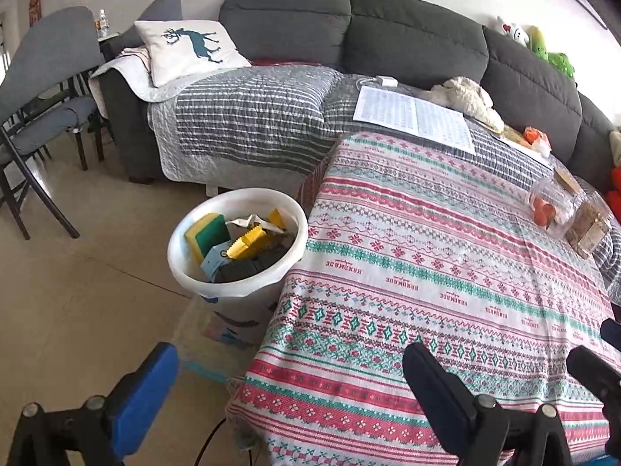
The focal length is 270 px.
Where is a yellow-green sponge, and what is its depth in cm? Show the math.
Pixel: (208, 232)
Opposite edges: (189, 249), (224, 220)
Size in pixels = √((224 - 189)² + (249 - 220)²) = 45 px
True size ≈ 6.5 cm
Depth = focal length · true size / size in pixels = 270 · 6.5 / 45 = 39.0 cm
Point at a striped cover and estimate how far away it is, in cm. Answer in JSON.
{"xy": [423, 246], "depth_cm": 32.2}
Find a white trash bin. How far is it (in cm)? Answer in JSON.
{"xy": [244, 303], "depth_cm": 30.5}
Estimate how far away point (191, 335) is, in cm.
43.9
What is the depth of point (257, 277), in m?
0.281
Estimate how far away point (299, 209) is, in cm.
34.4
